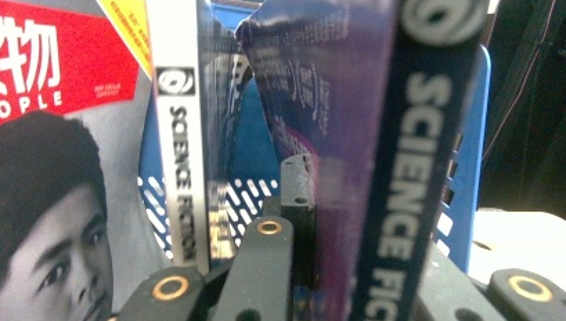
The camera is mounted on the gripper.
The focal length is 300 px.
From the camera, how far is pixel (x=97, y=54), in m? Approximately 0.164 m.
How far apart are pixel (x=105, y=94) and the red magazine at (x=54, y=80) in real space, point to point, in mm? Approximately 38 mm.
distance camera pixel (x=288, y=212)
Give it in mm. Approximately 88 mm.
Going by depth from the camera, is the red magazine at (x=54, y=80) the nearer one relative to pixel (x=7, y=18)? Nope.
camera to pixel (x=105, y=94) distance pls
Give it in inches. Approximately 7.0 in.
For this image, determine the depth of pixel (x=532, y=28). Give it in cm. Approximately 121.2 cm.
